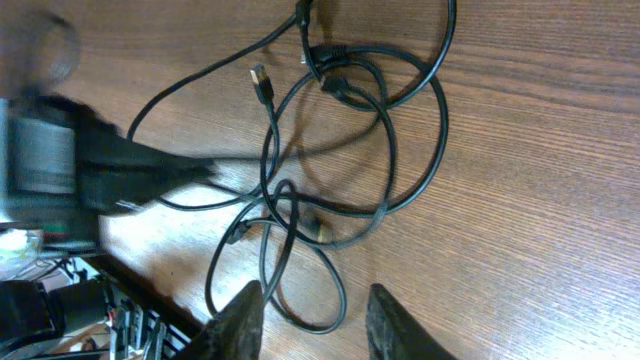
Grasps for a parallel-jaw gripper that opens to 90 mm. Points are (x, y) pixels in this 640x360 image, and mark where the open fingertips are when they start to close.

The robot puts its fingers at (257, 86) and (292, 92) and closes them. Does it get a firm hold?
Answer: Yes

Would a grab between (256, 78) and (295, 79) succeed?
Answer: Yes

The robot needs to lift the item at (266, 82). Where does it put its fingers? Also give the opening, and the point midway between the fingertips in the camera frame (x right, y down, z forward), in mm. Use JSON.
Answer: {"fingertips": [[252, 97], [297, 102]], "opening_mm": 57, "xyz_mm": [-42, -77, 315]}

